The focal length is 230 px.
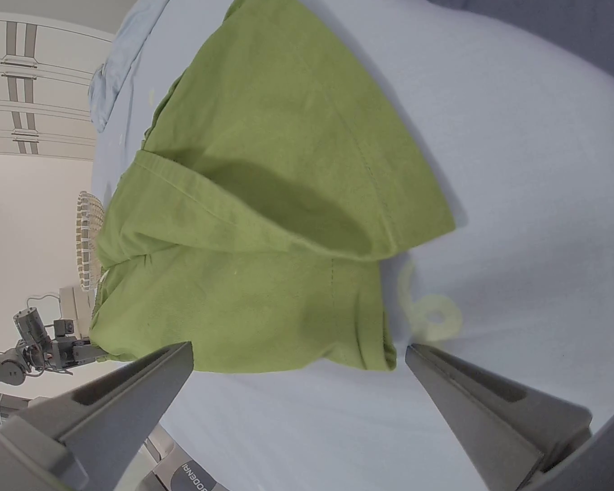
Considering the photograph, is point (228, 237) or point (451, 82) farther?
point (228, 237)

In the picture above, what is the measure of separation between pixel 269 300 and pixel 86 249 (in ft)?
1.864

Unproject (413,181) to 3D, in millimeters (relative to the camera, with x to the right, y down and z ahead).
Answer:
(41, -24, 84)

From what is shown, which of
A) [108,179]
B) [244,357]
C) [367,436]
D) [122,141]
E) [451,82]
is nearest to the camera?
[451,82]

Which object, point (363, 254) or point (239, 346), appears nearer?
point (363, 254)

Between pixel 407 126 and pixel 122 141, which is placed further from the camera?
pixel 122 141

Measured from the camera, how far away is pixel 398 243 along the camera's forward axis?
0.289 feet

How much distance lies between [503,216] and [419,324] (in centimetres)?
5.2

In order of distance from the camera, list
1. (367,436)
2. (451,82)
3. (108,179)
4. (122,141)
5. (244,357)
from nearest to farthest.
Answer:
(451,82)
(367,436)
(244,357)
(122,141)
(108,179)

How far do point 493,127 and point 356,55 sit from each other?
0.243 feet

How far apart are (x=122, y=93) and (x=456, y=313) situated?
2.868ft

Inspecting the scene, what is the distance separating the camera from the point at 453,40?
0.068 metres

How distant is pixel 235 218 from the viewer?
117mm

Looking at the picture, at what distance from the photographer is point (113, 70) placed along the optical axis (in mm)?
499

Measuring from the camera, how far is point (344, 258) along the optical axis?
3.92 inches

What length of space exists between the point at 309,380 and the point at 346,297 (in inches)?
2.31

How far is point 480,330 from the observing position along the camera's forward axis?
0.242 feet

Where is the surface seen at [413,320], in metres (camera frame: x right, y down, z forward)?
(0.043, 0.031, 0.089)

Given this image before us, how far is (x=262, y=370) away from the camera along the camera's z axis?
5.10 inches

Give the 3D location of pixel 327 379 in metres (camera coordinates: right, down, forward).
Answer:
(0.011, 0.070, 0.114)

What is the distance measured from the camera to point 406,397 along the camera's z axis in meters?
0.090

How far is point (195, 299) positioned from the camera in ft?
0.519

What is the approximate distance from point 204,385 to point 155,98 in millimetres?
383
